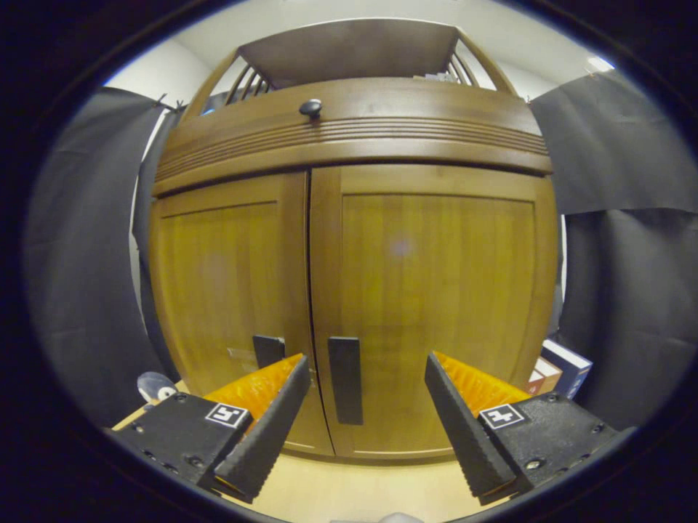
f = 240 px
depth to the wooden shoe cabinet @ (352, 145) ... 0.21 m
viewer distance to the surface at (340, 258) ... 0.23 m
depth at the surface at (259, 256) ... 0.24 m
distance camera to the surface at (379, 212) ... 0.22 m
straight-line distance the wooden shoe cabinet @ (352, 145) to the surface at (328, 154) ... 0.03 m
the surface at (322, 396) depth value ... 0.25 m
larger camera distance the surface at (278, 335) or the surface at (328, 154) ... the surface at (278, 335)
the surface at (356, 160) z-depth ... 0.21 m
